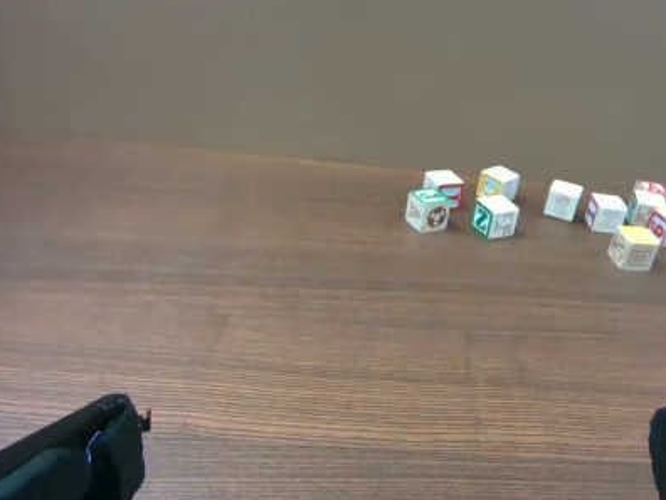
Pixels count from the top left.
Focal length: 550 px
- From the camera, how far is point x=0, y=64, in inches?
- 23.5 in, roughly.
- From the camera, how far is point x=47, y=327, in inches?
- 14.5 in, roughly.
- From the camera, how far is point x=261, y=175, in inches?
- 22.5 in, roughly.
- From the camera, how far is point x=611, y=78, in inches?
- 21.3 in, roughly.
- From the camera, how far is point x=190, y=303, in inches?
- 15.6 in, roughly.
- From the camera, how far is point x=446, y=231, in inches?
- 19.6 in, roughly.
